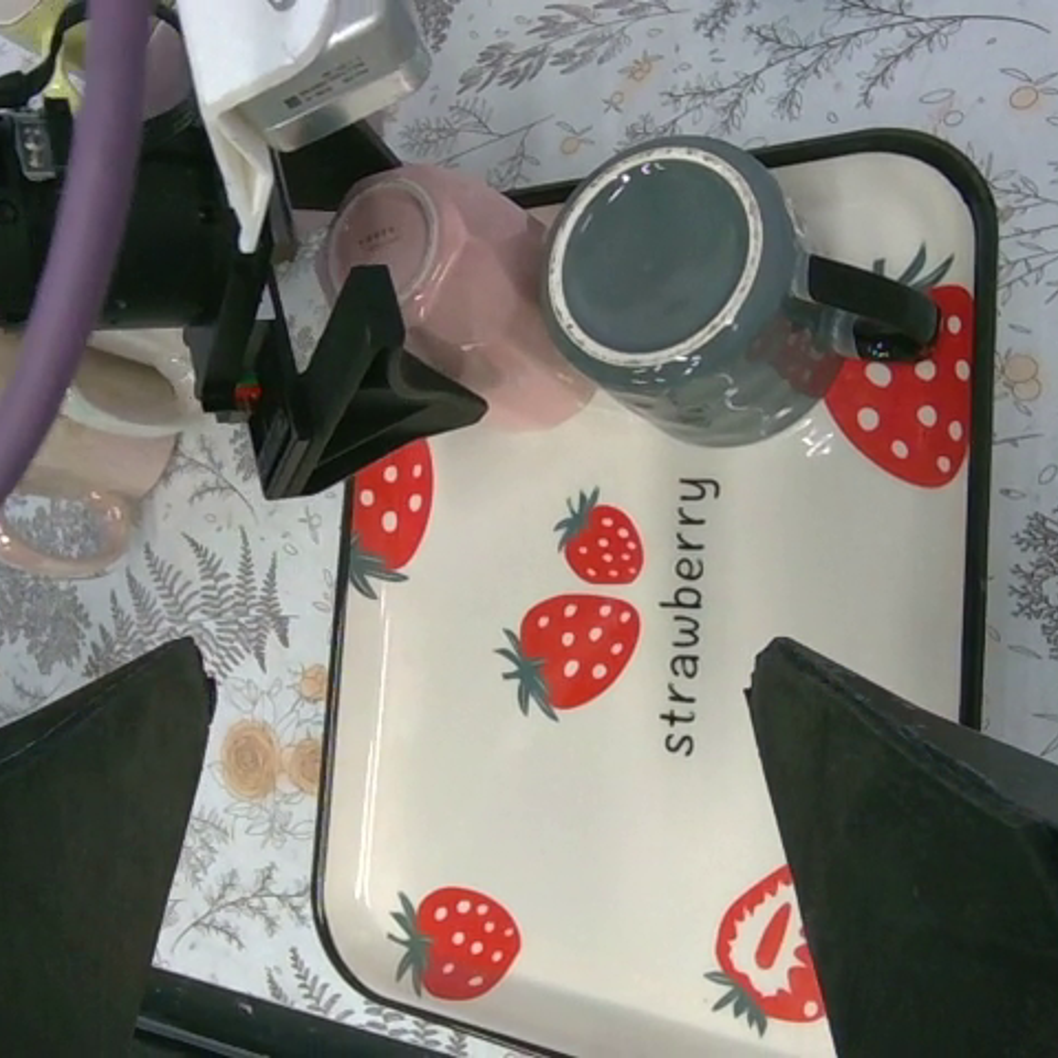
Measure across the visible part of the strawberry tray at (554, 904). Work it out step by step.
True size ≈ 26.3 cm
Opposite edges: (344, 561), (981, 613)
Size in the image = √((981 - 344)² + (613 - 561)²) = 639 px
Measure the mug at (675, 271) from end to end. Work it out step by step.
True size ≈ 11.3 cm
Opposite edges: (576, 193), (825, 390)
Size in the image = √((825 - 576)² + (390 - 193)²) = 318 px
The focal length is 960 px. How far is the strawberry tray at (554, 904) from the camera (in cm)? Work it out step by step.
Depth = focal length × true size / size in the image = 960 × 26.3 / 639 = 39.5 cm
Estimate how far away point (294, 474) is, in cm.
29.2
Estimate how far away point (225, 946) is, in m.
0.48
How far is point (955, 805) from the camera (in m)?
0.09
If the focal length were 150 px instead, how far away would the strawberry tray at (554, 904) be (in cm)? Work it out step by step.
Depth = focal length × true size / size in the image = 150 × 26.3 / 639 = 6.2 cm
